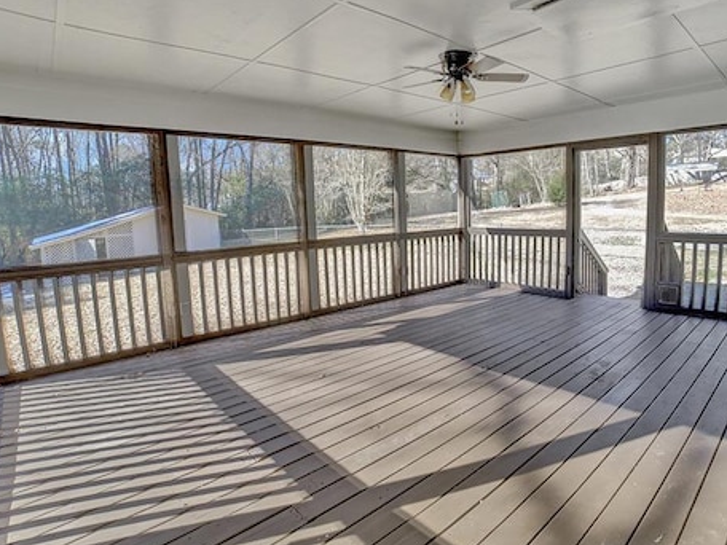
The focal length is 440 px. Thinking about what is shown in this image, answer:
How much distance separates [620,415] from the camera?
7.90 ft

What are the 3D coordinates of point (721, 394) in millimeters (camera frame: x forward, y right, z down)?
(2570, 2243, 762)

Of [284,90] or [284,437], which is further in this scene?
[284,90]

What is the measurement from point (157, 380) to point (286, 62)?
252 centimetres

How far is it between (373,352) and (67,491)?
214 cm

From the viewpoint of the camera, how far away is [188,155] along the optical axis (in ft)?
13.7

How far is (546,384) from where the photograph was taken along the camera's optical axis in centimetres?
287

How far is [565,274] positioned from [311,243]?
10.6 ft

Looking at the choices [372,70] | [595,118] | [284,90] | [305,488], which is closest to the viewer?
[305,488]

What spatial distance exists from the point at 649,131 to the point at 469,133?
7.95 ft

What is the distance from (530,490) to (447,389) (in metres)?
1.06

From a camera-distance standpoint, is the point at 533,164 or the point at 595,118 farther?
the point at 533,164

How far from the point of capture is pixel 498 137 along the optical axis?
5.83 meters

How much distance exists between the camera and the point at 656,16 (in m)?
2.26

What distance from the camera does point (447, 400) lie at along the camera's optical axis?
2.74 meters

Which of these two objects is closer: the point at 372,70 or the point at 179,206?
the point at 372,70

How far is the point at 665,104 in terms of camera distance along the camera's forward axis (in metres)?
4.20

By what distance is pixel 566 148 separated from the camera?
5.11 meters

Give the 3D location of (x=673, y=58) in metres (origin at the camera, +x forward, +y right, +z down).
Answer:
(3.01, 2.33, -1.61)

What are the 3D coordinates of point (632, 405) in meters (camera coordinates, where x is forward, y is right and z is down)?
(2.51, 1.61, 0.79)

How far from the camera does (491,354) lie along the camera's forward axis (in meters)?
3.50

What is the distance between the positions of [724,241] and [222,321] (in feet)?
16.9

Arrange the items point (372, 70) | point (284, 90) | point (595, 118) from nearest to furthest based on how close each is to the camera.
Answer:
point (372, 70), point (284, 90), point (595, 118)
